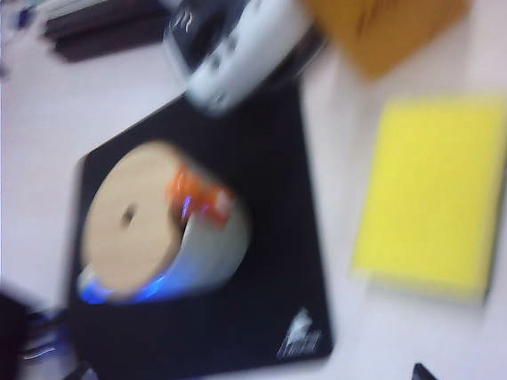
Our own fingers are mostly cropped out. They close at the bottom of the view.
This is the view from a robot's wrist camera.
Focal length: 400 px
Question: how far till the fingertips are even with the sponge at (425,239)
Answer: 11.2 cm

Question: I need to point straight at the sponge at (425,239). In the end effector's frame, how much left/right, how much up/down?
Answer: 7.7 cm right, 4.1 cm down

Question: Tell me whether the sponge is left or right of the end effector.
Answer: right

